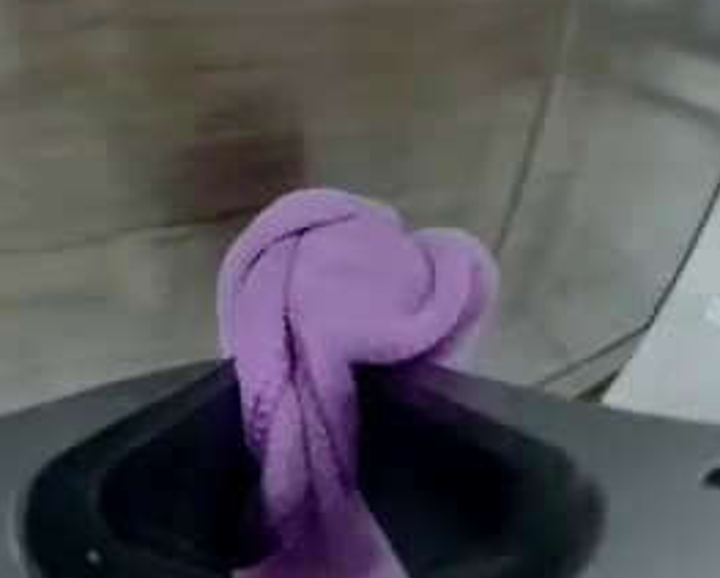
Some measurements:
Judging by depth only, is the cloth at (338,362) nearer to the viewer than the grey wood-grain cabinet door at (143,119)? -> yes
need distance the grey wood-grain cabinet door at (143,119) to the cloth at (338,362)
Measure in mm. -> 105 mm
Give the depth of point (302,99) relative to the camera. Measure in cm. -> 14.5 cm
